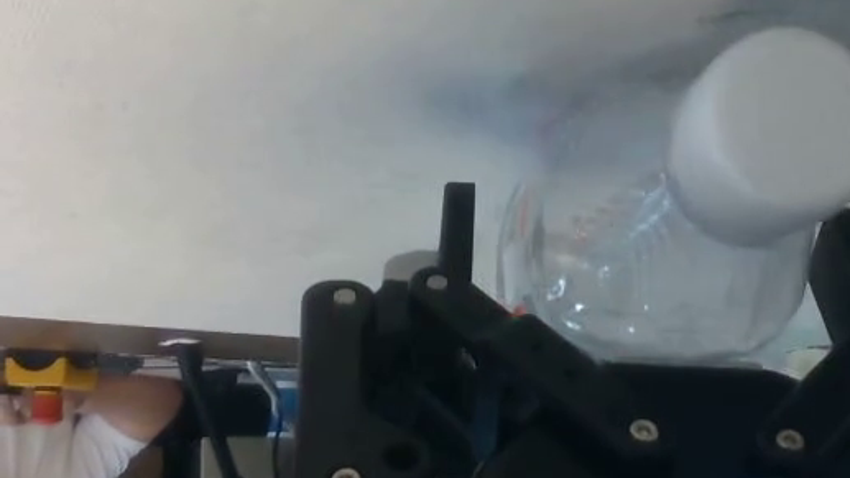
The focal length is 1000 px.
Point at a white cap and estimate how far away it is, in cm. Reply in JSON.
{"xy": [778, 133], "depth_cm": 16.0}
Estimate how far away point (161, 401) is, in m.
1.823
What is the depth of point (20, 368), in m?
1.206
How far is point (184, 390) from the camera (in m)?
1.909
